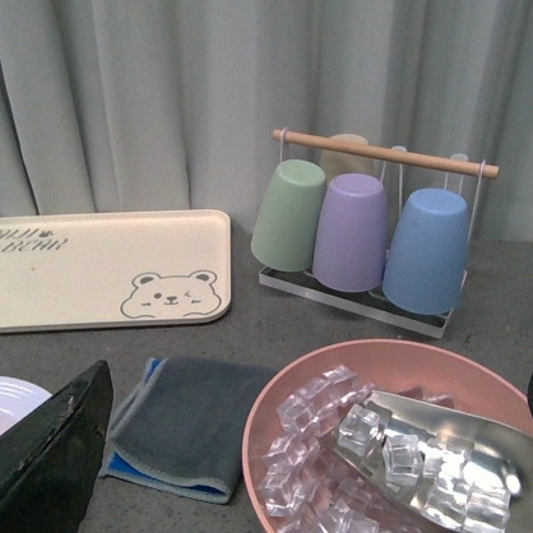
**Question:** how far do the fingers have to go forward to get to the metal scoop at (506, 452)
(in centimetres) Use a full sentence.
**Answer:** Along the tool axis, the metal scoop at (506, 452) sits beyond the tool tip by 13.0 cm.

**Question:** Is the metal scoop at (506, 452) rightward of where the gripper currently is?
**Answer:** yes

